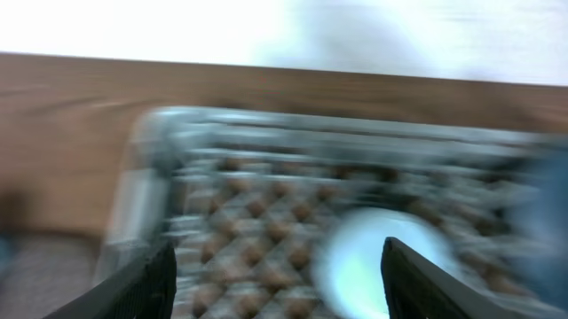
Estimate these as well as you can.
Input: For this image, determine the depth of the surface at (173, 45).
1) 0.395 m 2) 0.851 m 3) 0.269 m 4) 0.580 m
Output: 1
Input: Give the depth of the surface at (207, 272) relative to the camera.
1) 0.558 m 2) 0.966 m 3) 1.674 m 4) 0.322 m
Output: 4
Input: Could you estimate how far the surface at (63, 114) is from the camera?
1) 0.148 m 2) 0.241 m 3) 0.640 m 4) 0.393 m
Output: 4
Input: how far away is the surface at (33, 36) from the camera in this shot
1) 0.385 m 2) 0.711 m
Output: 1
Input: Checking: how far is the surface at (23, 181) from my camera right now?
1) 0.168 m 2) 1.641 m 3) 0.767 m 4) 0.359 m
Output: 4
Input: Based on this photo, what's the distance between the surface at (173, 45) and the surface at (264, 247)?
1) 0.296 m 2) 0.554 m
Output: 1
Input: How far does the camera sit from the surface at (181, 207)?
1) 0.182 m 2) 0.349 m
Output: 2
